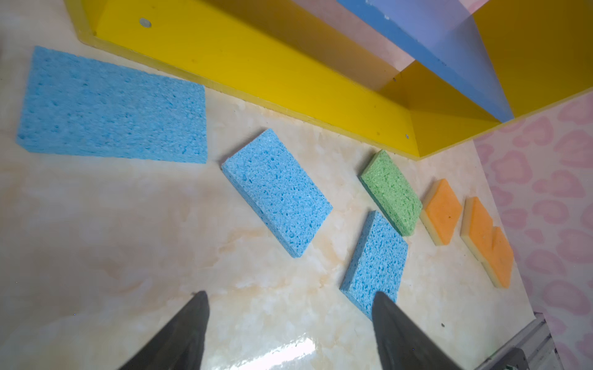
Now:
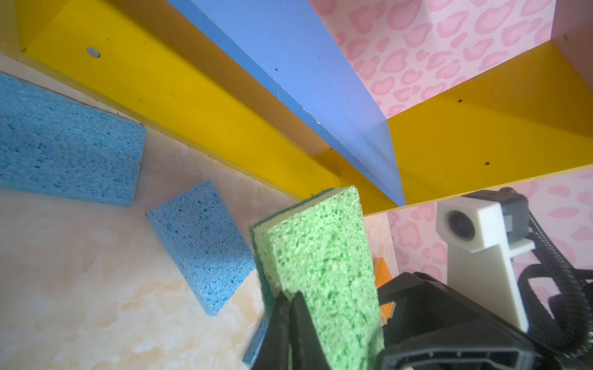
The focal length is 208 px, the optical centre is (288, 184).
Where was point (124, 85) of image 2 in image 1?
[177, 48]
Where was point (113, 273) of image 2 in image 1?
[206, 221]
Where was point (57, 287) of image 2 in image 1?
[168, 234]
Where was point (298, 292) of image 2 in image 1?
moved
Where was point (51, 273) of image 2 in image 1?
[160, 222]
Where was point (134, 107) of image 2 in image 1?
[189, 68]
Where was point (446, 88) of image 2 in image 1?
out of view
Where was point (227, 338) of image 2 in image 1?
[315, 278]
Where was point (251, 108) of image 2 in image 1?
[298, 49]
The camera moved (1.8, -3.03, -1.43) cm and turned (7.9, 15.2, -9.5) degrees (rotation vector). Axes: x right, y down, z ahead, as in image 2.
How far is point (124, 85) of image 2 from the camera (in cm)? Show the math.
In image 1: (177, 48)
Lens distortion: small, but non-square pixels can throw off triangulation
Estimated depth ≈ 21.1 cm
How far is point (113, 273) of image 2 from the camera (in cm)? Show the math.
In image 1: (206, 221)
Lens distortion: small, but non-square pixels can throw off triangulation
Estimated depth ≈ 17.5 cm
